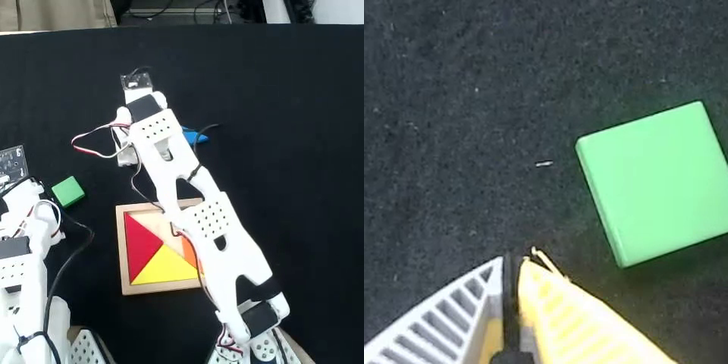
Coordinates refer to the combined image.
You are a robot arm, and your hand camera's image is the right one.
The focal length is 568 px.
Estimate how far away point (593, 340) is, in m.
0.10
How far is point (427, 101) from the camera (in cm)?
15.4
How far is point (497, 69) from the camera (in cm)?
15.7
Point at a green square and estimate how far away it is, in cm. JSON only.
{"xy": [662, 182], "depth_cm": 14.5}
